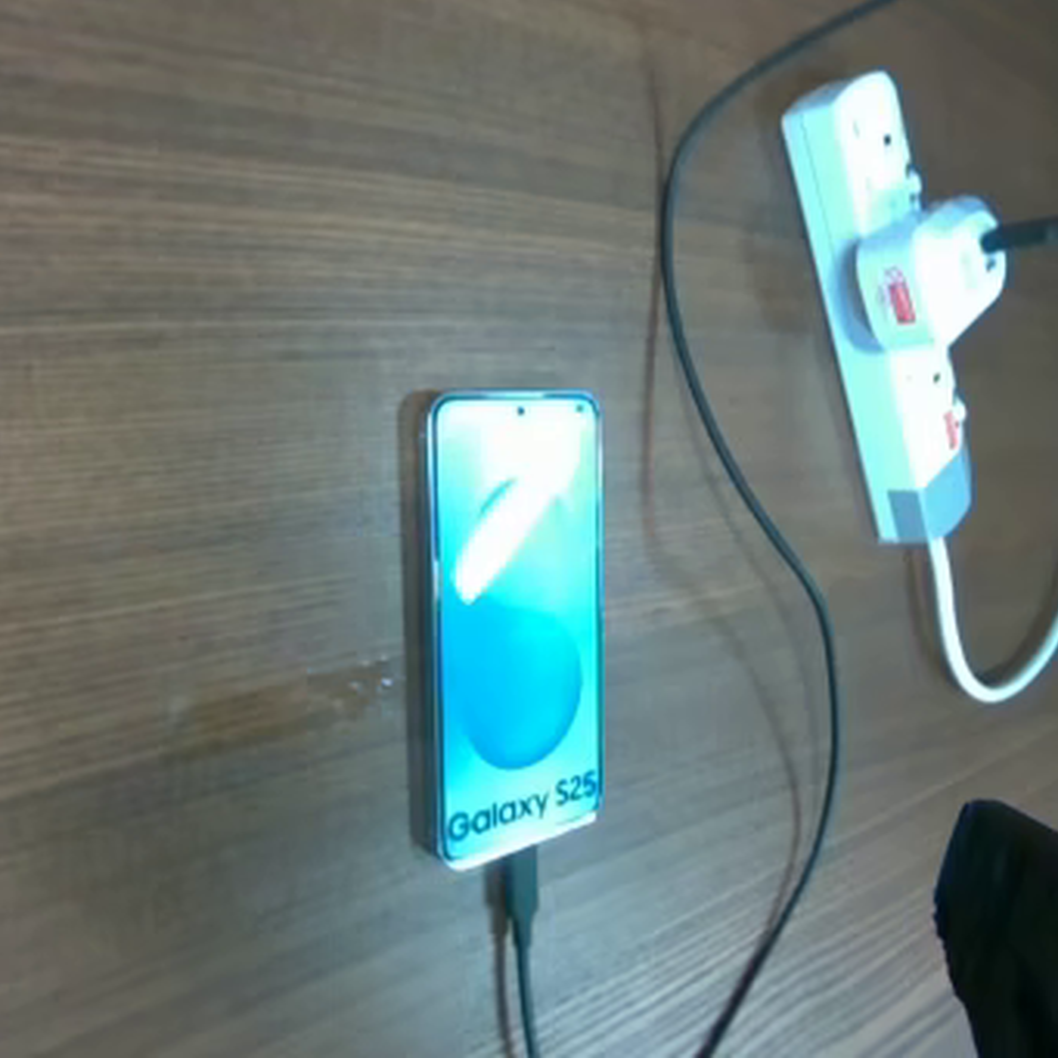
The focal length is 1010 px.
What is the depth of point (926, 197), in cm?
48.9
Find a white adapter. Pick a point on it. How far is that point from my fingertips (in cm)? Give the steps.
Where the fingertips would meet: pixel (447, 858), depth ≈ 9.5 cm
White adapter: pixel (907, 271), depth ≈ 38.8 cm
Forward = object depth - fingertip depth = 38.8 - 9.5 = 29.3 cm
Right of the fingertips ≈ 17.5 cm
Down from the fingertips ≈ -12.3 cm
Total distance = √(forward² + right² + down²) = √(29.3² + 17.5² + (-12.3)²) = 36.3 cm
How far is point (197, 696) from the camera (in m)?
0.266
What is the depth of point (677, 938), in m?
0.396
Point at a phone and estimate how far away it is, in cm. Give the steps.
Position in the image: (507, 439)
Edge pixels: (510, 392), (514, 848)
Apparent size = √((514 - 510)² + (848 - 392)²) = 456 px
Physical size ≈ 14.7 cm
Distance = focal length × physical size / apparent size = 1010 × 14.7 / 456 = 32.6 cm
